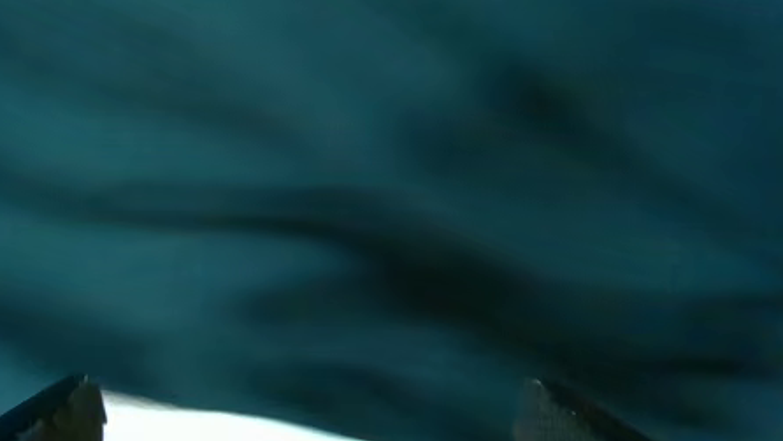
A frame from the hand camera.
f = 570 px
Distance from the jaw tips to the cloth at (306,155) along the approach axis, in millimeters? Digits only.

101

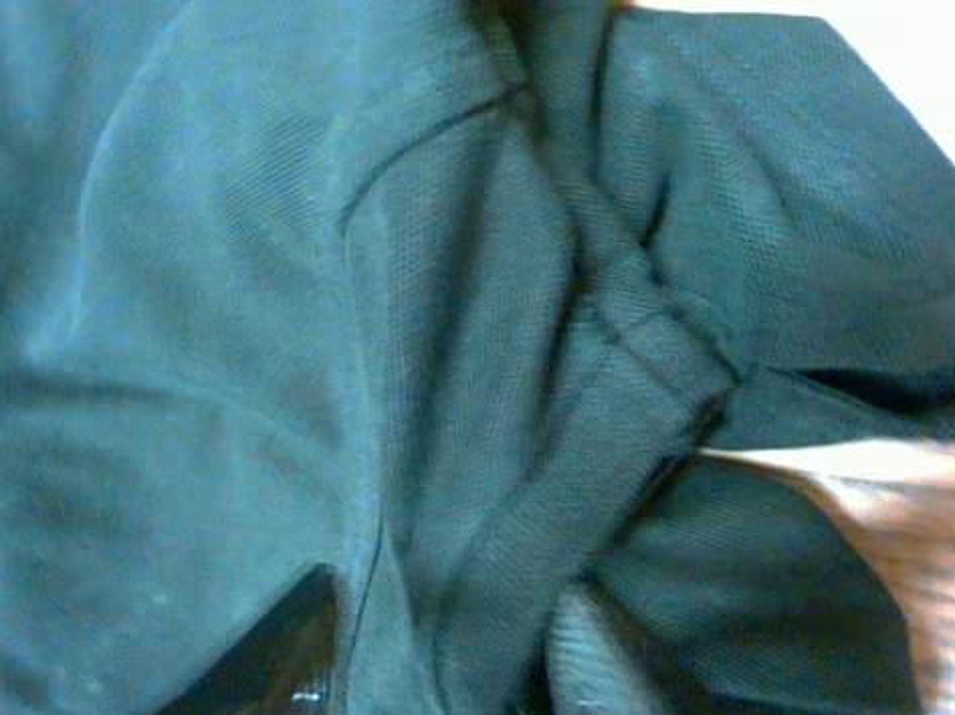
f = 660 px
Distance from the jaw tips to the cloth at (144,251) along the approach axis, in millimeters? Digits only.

82

